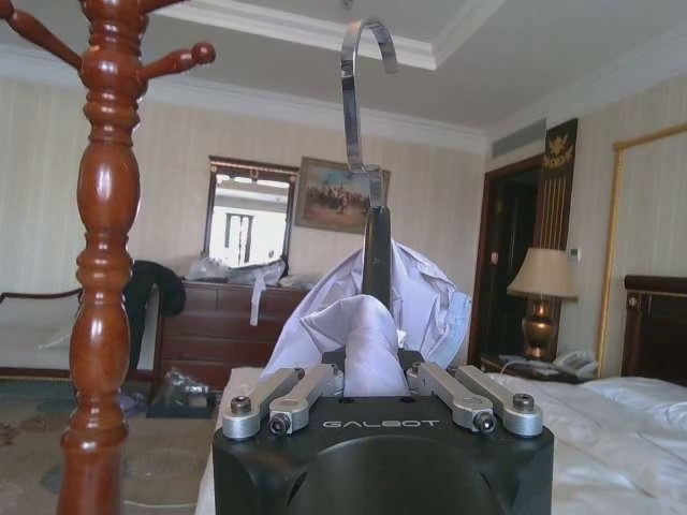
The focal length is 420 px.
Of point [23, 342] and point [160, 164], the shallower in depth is point [23, 342].
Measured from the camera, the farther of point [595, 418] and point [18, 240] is point [18, 240].
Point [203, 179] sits 3.6 m from the camera.
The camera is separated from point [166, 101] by 3.5 m.
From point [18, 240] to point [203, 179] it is 1.5 m.
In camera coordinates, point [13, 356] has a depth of 2.6 m.
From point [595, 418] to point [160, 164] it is 3.4 m.
